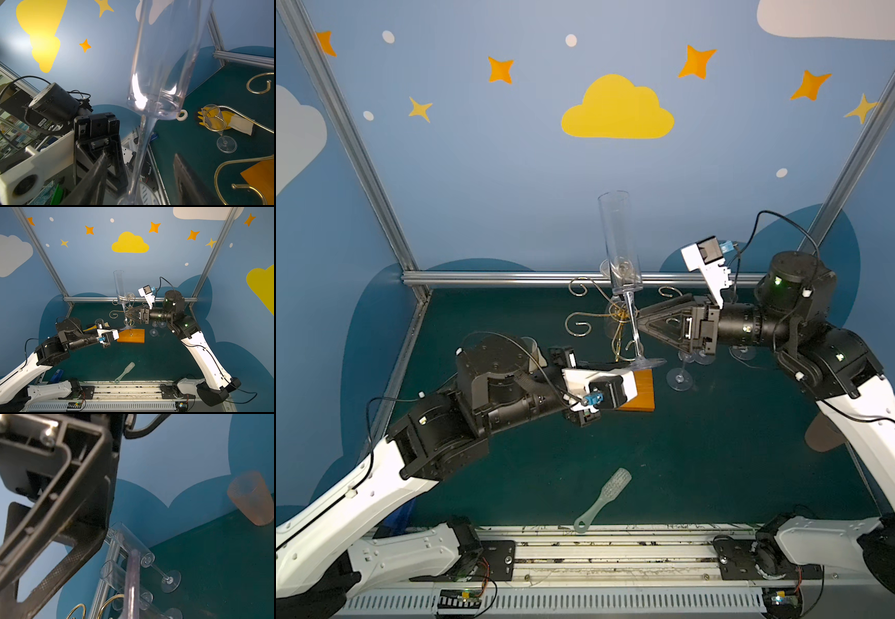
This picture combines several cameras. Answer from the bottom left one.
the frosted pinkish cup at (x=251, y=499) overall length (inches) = 5.2
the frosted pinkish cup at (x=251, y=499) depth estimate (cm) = 59.7
